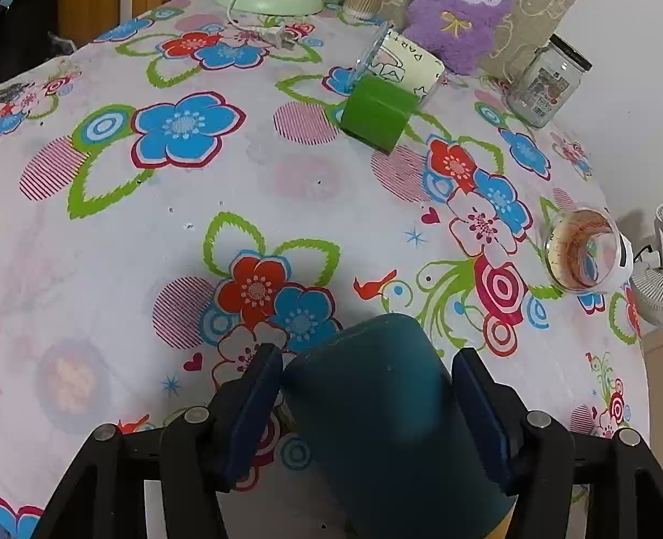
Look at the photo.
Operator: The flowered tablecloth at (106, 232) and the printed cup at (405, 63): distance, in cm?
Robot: Approx. 26.3 cm.
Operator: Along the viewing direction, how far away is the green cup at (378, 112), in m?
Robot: Approx. 0.221 m.
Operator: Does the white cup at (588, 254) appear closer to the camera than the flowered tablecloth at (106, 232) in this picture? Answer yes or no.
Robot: No.
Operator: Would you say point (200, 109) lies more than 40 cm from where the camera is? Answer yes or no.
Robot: No.
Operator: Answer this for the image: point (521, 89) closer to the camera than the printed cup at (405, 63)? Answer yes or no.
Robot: No.
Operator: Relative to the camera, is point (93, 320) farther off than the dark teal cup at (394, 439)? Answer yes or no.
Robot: Yes.
